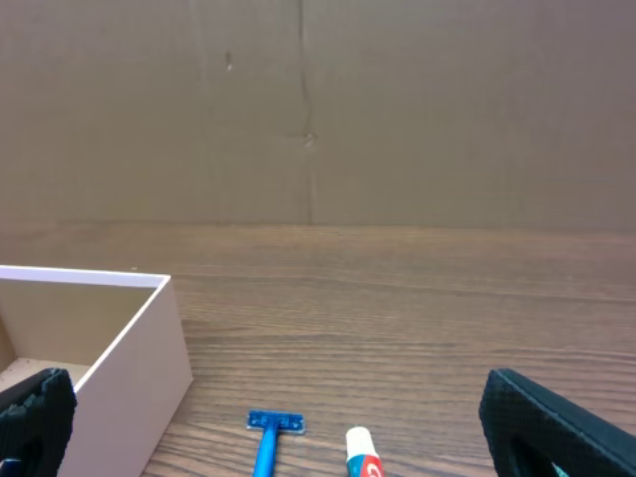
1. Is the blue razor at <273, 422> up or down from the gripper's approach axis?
Down.
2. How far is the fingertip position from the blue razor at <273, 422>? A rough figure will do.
Roughly 24 cm.
